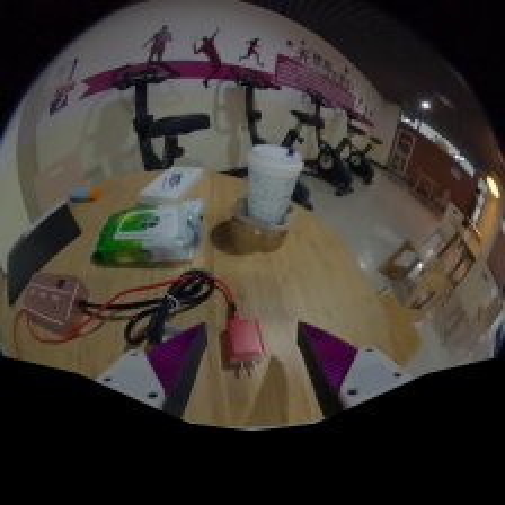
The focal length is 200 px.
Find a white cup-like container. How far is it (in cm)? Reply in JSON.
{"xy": [273, 170], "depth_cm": 26.6}
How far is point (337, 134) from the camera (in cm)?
337.7
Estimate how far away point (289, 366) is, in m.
0.201
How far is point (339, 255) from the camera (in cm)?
35.7
